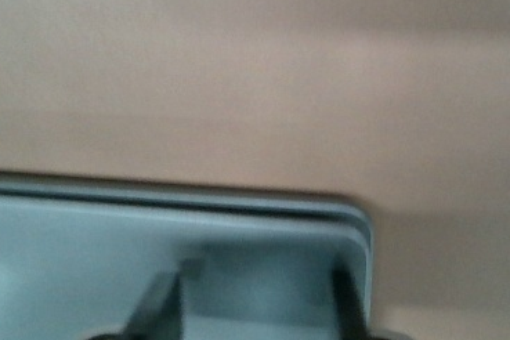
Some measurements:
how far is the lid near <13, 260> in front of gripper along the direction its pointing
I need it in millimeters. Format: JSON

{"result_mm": 24}

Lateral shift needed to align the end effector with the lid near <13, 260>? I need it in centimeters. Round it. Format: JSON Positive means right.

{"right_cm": -9}

